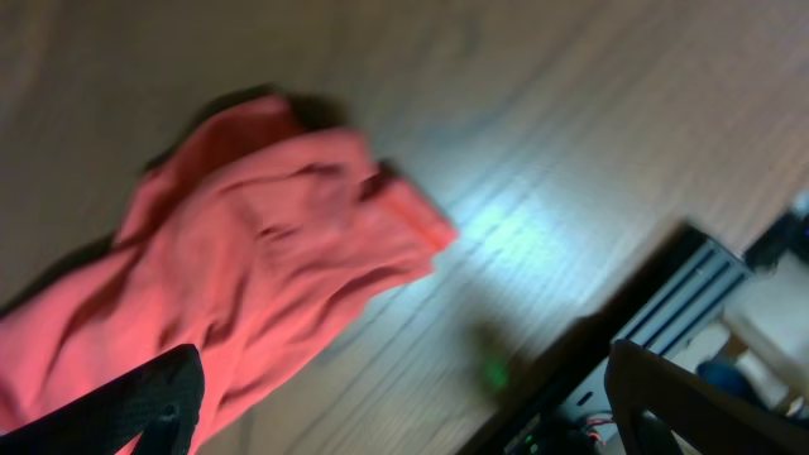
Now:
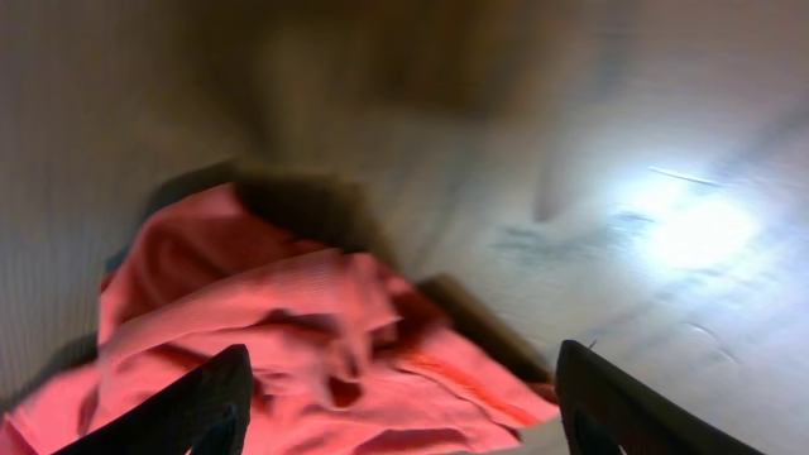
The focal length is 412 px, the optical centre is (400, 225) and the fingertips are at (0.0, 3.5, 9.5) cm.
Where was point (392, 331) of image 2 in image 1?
[369, 186]
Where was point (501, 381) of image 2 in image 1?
[425, 216]
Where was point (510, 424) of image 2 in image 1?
[431, 246]
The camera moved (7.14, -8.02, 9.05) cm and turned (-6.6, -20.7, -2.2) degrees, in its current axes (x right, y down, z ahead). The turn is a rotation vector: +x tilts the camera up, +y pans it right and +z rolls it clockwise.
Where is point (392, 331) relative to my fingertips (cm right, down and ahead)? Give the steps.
In image 1: (369, 186)
Lens distortion: small
Corrected for the turn = (369, 186) rotated by (6.6, 20.7, 2.2) degrees = (525, 136)
Disparity in y = 136 − 331 = -195 px
Pixels from centre = 136 − 225 = -89 px
Depth = (focal length × move down − pixels from centre × move ahead) / disparity = (412 × (-8.02) − (-89) × 9.05) / (-195) = (-3304.24 − (-805.45)) / (-195) = -2498.79 / (-195) = 12.8 cm
Right of the camera = (x − centre x) × depth / focal length = (392 − 400) × 12.8 / 412 = -0.2 cm
Down from the camera = (y − centre y) × depth / focal length = (331 − 225) × 12.8 / 412 = 3.3 cm
Offset = (right, down, depth) − fingertips = (-0.2, 3.3, 12.8) − (0.0, 3.5, 9.5) = (-0.2, -0.2, 3.3) cm
Would closing now pinch that exact spot? no
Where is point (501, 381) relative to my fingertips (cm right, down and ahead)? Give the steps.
In image 1: (425, 216)
Lens distortion: small
Corrected for the turn = (425, 216) rotated by (6.6, 20.7, 2.2) degrees = (587, 169)
Disparity in y = 169 − 381 = -212 px
Pixels from centre = 169 − 225 = -56 px
Depth = (focal length × move down − pixels from centre × move ahead) / disparity = (412 × (-8.02) − (-56) × 9.05) / (-212) = (-3304.24 − (-506.8)) / (-212) = -2797.44 / (-212) = 13.2 cm
Right of the camera = (x − centre x) × depth / focal length = (501 − 400) × 13.2 / 412 = 3.2 cm
Down from the camera = (y − centre y) × depth / focal length = (381 − 225) × 13.2 / 412 = 5.0 cm
Offset = (right, down, depth) − fingertips = (3.2, 5.0, 13.2) − (0.0, 3.5, 9.5) = (3.2, 1.5, 3.7) cm
Would closing now pinch that exact spot? no
